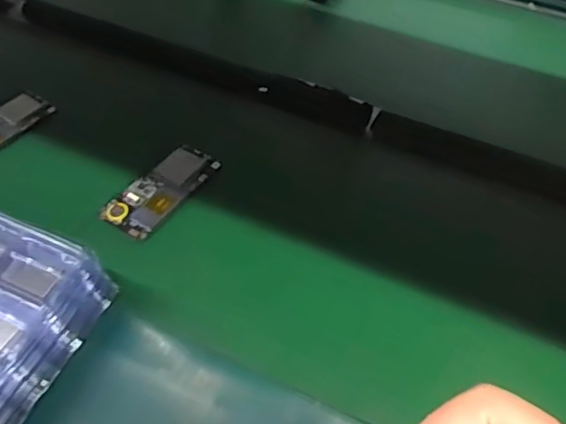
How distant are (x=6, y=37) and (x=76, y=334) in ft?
1.805

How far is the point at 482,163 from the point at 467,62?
0.151 m

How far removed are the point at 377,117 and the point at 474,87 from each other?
143 millimetres

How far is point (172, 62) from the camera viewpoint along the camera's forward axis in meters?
1.005

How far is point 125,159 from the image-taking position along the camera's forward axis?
103.3 cm

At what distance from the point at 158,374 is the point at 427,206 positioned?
13.21 inches

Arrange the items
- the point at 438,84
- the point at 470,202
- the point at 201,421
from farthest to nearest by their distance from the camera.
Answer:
the point at 438,84 > the point at 470,202 > the point at 201,421

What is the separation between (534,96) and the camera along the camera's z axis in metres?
0.677

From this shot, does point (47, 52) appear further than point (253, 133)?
Yes

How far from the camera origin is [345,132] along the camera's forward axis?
669 millimetres

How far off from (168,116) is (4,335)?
0.622m

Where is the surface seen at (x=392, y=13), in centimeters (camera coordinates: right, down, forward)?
(14.9, -27.1, 76.3)

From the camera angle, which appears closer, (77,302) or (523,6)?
(77,302)

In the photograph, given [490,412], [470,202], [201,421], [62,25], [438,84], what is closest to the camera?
[490,412]

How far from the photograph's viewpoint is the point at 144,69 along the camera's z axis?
0.977 m

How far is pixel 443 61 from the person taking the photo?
0.711 meters

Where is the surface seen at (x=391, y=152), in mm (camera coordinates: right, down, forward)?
(126, -70, 656)

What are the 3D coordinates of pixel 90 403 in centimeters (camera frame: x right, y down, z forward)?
(-15.5, 15.6, 51.0)

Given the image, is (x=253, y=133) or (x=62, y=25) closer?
(x=253, y=133)

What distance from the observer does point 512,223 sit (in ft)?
2.059

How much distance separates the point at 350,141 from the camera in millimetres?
662

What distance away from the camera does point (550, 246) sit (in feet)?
2.003

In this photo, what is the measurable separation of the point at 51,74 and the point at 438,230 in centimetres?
63.1
